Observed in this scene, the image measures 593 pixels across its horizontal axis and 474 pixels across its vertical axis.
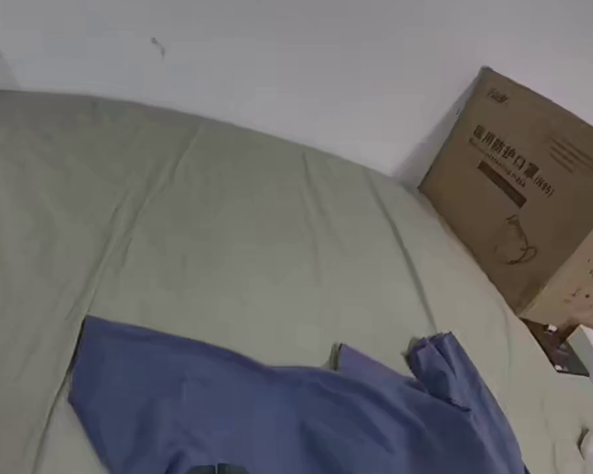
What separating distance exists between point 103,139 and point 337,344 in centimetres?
56.6

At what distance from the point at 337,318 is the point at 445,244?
1.872 feet

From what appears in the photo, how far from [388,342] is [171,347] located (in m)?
0.299

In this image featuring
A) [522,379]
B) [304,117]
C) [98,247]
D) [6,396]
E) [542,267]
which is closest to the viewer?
[6,396]

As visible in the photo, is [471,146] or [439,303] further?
[471,146]

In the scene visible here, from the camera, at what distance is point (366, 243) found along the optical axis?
71.1 cm

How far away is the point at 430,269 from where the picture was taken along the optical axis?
2.505 feet

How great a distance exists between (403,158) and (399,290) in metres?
0.728

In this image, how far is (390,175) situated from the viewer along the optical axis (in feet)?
4.159

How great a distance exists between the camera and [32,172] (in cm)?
47.7

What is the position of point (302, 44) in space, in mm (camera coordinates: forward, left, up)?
(946, -36, 517)

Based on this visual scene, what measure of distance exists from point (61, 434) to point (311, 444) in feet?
0.722

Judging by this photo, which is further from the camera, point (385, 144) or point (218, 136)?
point (385, 144)

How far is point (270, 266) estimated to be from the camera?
0.517 metres

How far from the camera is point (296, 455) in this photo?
297mm

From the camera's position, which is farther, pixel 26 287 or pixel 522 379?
pixel 522 379

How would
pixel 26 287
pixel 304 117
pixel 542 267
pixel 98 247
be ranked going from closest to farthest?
1. pixel 26 287
2. pixel 98 247
3. pixel 542 267
4. pixel 304 117

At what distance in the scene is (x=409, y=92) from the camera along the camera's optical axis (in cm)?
110.4

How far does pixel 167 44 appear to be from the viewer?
850 mm

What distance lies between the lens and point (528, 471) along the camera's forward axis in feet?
1.371

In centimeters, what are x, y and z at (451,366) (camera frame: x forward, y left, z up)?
(47.4, -21.9, -16.4)

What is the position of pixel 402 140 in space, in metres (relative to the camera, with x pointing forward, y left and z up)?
(1.197, -0.349, 0.317)

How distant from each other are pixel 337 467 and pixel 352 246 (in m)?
0.428
